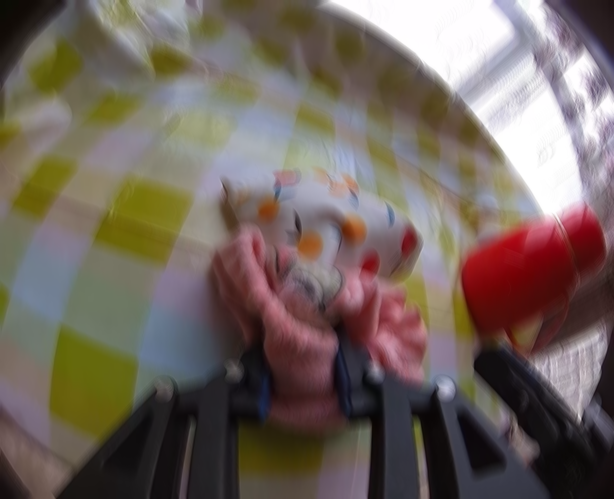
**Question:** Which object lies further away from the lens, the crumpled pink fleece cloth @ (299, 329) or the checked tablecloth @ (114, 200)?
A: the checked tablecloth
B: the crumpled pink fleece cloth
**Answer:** A

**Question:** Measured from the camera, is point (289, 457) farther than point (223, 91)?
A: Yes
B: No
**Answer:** B

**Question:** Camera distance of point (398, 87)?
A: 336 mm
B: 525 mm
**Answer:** A

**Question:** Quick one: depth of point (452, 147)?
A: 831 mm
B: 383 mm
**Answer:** B

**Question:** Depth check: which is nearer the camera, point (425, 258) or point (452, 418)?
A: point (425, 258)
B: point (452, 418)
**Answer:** B

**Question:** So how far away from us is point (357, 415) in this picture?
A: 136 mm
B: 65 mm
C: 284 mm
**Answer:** B

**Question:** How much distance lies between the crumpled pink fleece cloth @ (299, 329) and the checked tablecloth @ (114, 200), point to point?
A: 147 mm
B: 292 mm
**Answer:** A

